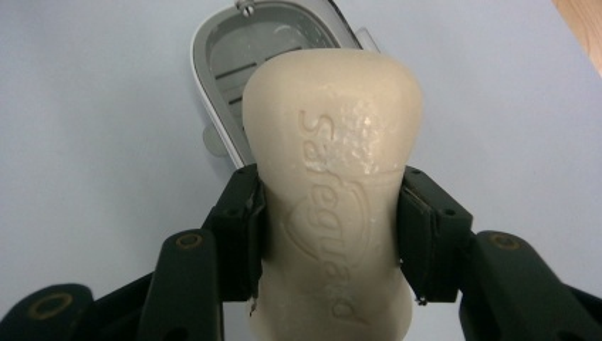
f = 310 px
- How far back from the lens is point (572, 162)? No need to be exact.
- Roughly 22 centimeters
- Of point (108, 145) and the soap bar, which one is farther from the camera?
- Point (108, 145)
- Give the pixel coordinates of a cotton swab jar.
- Cotton swab jar not visible
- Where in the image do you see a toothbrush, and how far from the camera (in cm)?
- Not visible
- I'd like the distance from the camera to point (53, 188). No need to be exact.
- Roughly 20 centimeters
